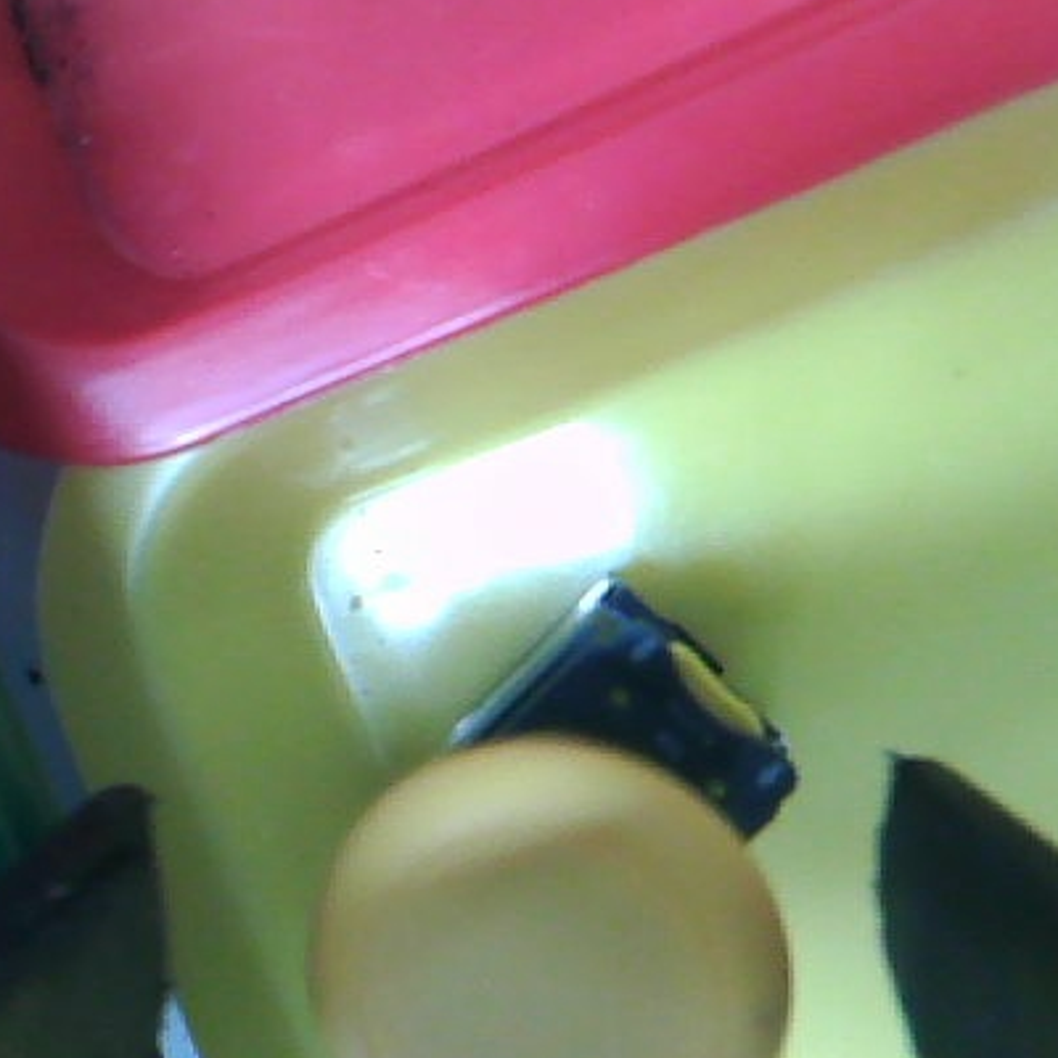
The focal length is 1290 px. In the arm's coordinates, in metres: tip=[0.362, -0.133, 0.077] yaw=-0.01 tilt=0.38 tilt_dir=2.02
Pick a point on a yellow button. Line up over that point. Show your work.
Yellow button: at (559, 948)
Where the gripper would land: (531, 873)
Error right in the picture ~ 0.005 m
Error up in the picture ~ -0.001 m
Picture right, in the arm's axes = (cos(yaw), sin(yaw)) = (cos(-0.01), sin(-0.01)) = (1.000, -0.010)
Picture up, in the arm's axes = (-sin(yaw), cos(yaw)) = (0.010, 1.000)
Move = error right * picture right + error up * picture up = 0.005 * (1.000, -0.010) + (-0.001) * (0.010, 1.000) = (0.005, -0.001) m
Goal = tip + move = (0.362, -0.133) + (0.005, -0.001) = (0.367, -0.134) m
Length of the move = sqrt(0.005**2 + (-0.001)**2) = 0.005 m
Lined up to begin with (within 0.02 m)? 0.005 < 0.02, so yes
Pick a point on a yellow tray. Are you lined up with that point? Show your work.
Yellow tray: at (1043, 445)
Where the gripper would land: (531, 873)
Error right in the picture ~ 0.058 m
Error up in the picture ~ 0.039 m
Picture right, in the arm's axes = (cos(yaw), sin(yaw)) = (cos(-0.01), sin(-0.01)) = (1.000, -0.010)
Picture up, in the arm's axes = (-sin(yaw), cos(yaw)) = (0.010, 1.000)
Move = error right * picture right + error up * picture up = 0.058 * (1.000, -0.010) + 0.039 * (0.010, 1.000) = (0.058, 0.038) m
Goal = tip + move = (0.362, -0.133) + (0.058, 0.038) = (0.420, -0.095) m
Length of the move = sqrt(0.058**2 + 0.038**2) = 0.069 m
Lined up (within 0.02 m)? 0.069 >= 0.02, so no
